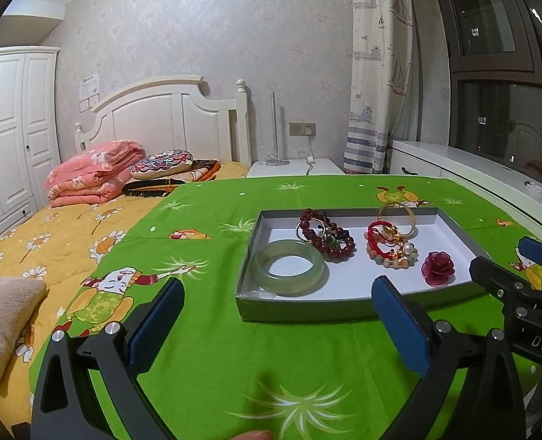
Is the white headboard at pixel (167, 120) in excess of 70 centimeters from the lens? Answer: yes
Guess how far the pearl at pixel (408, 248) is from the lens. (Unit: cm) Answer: 24.4 centimeters
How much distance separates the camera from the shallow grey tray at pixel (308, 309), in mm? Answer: 177 millimeters
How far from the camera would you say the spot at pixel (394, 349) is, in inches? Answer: 5.8 inches
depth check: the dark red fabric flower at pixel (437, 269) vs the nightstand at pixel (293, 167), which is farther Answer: the nightstand
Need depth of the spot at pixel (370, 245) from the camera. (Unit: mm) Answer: 261 millimeters
